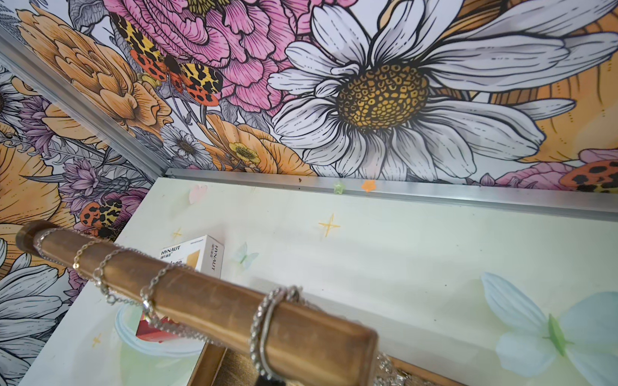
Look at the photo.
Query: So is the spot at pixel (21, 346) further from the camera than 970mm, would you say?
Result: no
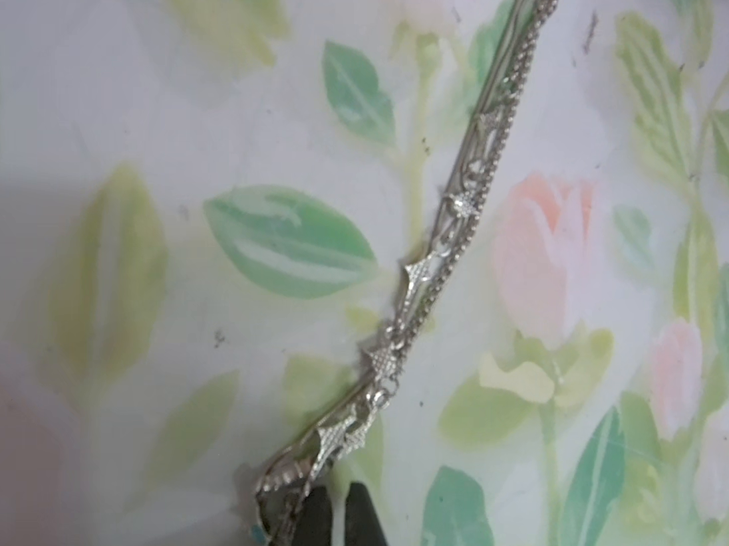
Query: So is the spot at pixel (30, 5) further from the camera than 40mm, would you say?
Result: yes
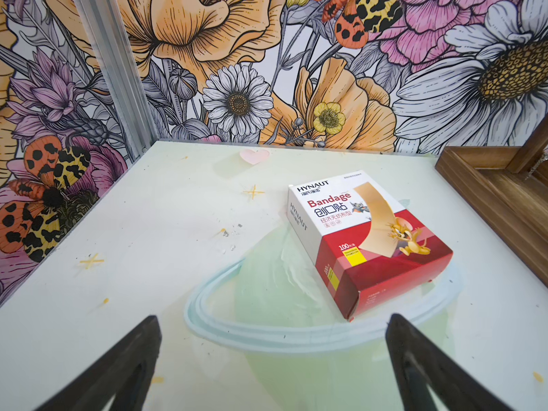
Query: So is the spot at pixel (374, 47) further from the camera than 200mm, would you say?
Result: yes
